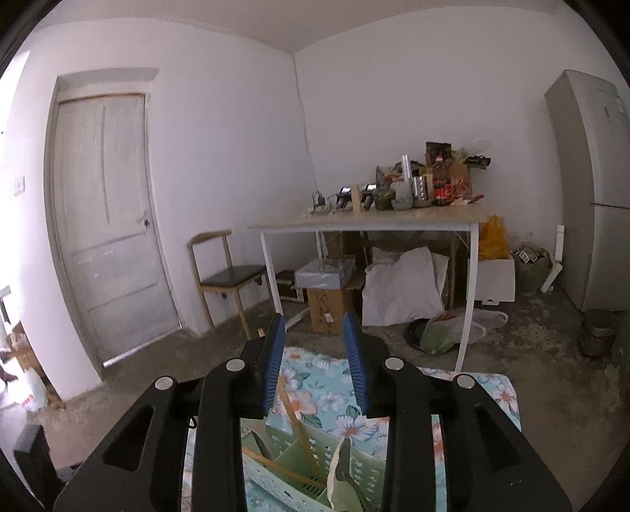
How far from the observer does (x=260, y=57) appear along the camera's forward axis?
1.87m

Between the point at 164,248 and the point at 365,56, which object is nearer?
the point at 164,248

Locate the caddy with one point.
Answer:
[283,473]

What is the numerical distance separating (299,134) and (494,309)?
2.44 m

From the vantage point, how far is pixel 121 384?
1008 millimetres

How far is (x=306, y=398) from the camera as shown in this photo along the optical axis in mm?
364

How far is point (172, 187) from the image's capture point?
1.48m

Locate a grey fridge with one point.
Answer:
[594,188]

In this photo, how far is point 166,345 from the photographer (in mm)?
1474

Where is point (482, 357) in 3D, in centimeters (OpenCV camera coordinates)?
(86.0, 48.7, 92.4)

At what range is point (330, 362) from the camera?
0.45m

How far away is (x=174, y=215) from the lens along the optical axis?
1511 millimetres

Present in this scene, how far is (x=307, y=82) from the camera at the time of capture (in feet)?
7.33

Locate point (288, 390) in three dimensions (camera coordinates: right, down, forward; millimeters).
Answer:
(-41, 230, 383)

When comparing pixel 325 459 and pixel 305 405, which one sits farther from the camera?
pixel 305 405

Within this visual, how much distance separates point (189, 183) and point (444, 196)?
66.52 inches

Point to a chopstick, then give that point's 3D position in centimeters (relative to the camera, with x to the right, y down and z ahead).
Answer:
(300,430), at (-1.1, 16.3, 19.2)

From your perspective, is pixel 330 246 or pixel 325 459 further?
pixel 330 246

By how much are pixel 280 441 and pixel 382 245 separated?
1810 mm

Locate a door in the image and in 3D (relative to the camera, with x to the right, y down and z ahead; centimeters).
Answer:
[106, 220], at (-142.2, -27.8, 121.2)

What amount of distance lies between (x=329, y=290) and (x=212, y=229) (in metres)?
1.01
